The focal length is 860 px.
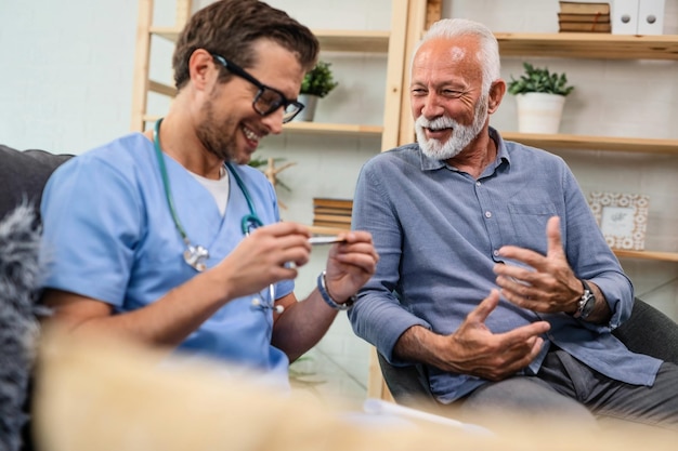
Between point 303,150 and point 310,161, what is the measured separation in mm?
63

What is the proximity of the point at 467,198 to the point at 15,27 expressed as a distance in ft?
11.4

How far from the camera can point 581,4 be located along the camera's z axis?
370 centimetres

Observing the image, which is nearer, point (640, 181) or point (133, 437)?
point (133, 437)

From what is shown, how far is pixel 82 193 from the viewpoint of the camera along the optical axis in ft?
4.21

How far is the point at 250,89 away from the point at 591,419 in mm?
974

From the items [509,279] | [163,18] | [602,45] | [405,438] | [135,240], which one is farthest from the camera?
[163,18]

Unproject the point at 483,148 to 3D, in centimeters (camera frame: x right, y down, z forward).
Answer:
(38, -20, 225)

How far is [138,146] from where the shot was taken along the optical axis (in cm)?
143

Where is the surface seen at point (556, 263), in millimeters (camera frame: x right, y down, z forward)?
(485, 85, 1923)

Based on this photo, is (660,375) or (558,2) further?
(558,2)

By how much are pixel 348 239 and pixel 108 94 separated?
11.3 ft

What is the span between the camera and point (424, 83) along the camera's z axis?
7.25ft

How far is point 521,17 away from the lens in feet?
13.2

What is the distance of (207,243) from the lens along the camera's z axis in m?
1.43

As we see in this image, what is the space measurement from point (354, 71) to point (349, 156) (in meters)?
0.41

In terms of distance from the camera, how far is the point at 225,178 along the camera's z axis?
1586 mm

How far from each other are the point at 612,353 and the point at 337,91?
2.51 m

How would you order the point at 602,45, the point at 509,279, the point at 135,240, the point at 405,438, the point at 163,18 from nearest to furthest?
the point at 405,438 < the point at 135,240 < the point at 509,279 < the point at 602,45 < the point at 163,18

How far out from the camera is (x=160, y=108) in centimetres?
457

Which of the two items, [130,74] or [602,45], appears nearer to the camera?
[602,45]

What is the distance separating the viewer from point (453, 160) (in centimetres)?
221

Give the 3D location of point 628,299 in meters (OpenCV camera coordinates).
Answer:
(0.69, 0.18, 2.05)
